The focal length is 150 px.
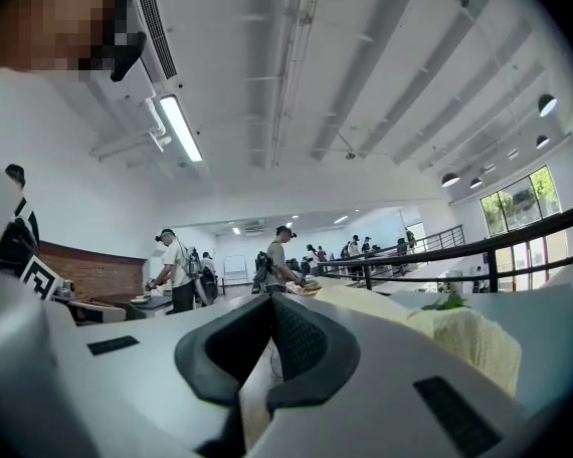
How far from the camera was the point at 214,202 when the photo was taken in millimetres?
3168

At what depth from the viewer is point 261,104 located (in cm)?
195.4

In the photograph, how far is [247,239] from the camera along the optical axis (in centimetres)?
647.3

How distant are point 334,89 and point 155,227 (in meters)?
4.535

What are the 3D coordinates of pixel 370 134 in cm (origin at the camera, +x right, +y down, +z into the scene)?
(216.0, -233.0, 319.1)

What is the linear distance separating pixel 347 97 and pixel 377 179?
2.707 meters

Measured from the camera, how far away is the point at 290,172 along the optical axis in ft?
11.894

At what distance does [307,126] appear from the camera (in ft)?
8.847

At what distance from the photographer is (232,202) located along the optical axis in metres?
3.239

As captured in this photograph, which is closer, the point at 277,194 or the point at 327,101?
the point at 327,101

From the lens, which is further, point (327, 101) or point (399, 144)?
point (399, 144)

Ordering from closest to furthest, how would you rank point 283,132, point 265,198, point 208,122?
point 208,122
point 283,132
point 265,198

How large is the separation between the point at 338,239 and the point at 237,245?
422.2 centimetres

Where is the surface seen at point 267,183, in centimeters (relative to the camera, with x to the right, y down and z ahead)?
(-43.3, -108.0, 346.8)

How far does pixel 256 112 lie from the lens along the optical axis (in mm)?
2086

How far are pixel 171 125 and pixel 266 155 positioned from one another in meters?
2.006

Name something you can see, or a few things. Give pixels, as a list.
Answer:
- cloth [476, 341]

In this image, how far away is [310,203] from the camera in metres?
3.554
